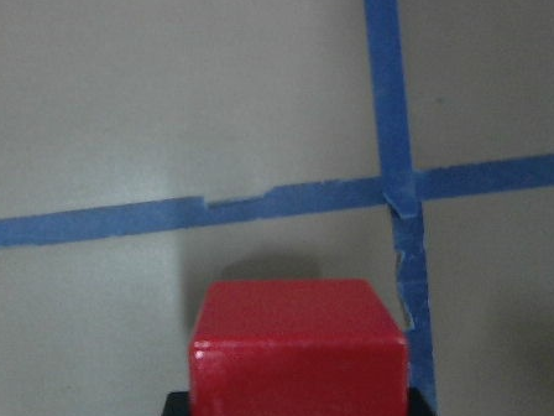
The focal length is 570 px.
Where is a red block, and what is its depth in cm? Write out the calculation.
Location: (297, 362)
Edge pixels: (191, 394), (406, 394)
Apparent size = 406 - 191 = 215 px
True size: about 5.0 cm
Distance = focal length * true size / apparent size = 570 * 5.0 / 215 = 13.3 cm
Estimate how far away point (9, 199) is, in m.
0.195
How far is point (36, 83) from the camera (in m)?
0.191
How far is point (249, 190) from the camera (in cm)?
19.2
